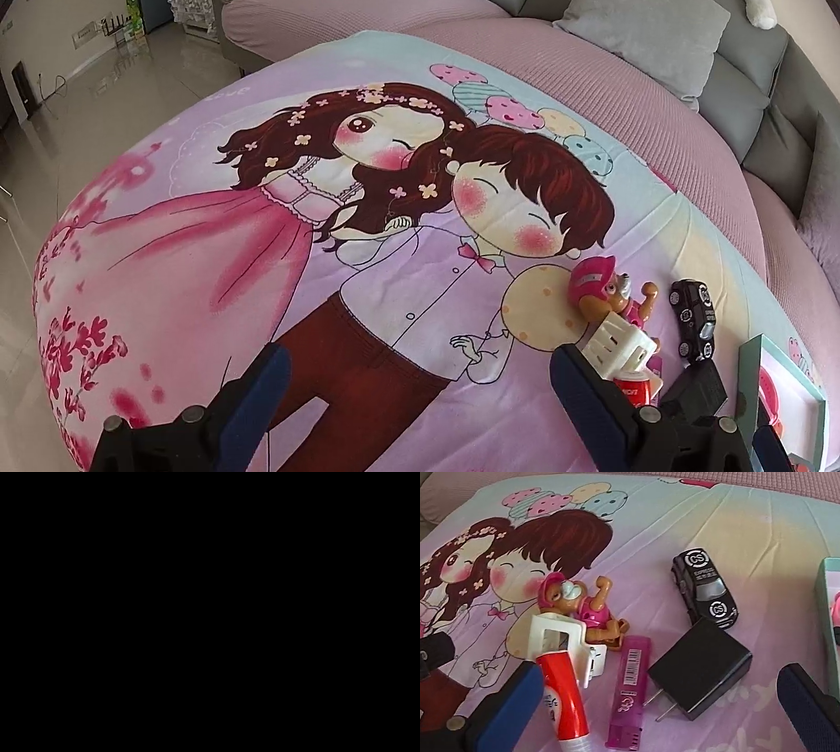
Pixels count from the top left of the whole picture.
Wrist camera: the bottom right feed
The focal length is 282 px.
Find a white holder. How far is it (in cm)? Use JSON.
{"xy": [561, 638], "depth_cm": 16.7}
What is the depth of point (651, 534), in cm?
27.8
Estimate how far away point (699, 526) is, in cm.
27.7
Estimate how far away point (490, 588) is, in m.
0.261
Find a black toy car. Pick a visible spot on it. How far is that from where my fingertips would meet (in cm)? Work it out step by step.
Where the fingertips would meet: pixel (660, 659), depth ≈ 12.9 cm
Black toy car: pixel (706, 594), depth ≈ 19.4 cm
Ahead = object depth - fingertip depth = 19.4 - 12.9 = 6.5 cm
Right of the fingertips ≈ 3.2 cm
Down from the fingertips ≈ -2.7 cm
Straight-line distance = √(ahead² + right² + down²) = √(6.5² + 3.2² + (-2.7)²) = 7.7 cm
